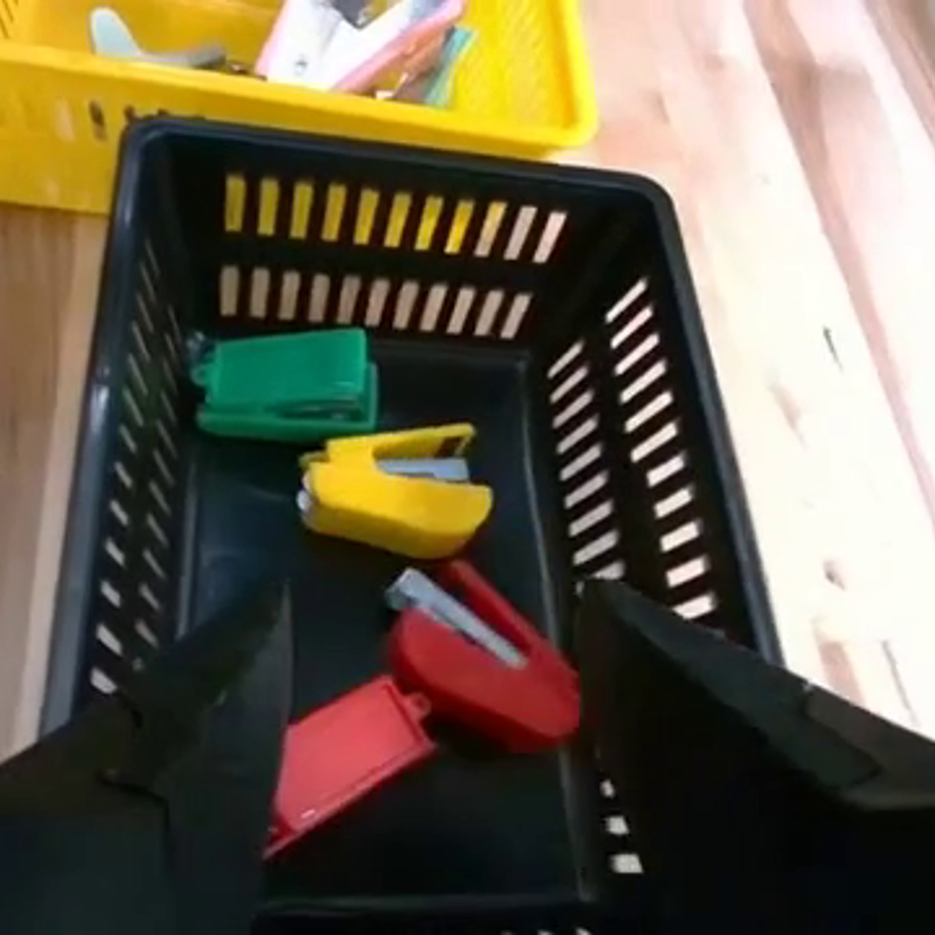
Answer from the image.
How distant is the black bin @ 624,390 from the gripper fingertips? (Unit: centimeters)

8.9 centimeters, roughly.

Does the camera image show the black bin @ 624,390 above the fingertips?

Yes.

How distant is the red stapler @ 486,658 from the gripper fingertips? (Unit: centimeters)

5.7 centimeters, roughly.

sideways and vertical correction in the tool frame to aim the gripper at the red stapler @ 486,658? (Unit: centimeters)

You'd move 1.3 centimeters right and 3.5 centimeters down.

